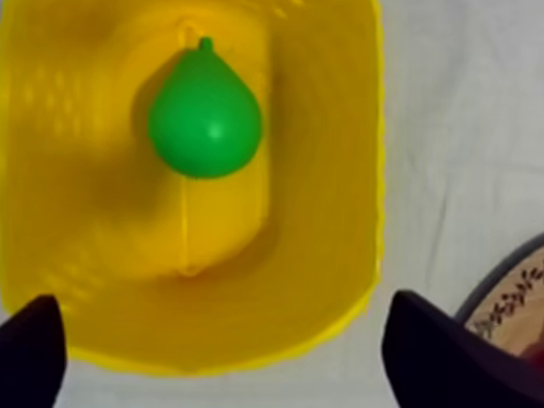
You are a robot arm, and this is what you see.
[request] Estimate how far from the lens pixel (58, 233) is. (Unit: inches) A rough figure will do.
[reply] 11 inches
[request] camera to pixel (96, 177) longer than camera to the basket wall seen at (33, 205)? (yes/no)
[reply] yes
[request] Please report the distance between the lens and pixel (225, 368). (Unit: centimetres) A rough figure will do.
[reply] 23 centimetres
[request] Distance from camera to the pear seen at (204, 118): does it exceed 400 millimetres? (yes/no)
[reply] no
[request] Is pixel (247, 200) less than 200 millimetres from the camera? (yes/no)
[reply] no
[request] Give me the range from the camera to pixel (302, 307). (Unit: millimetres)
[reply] 276 millimetres
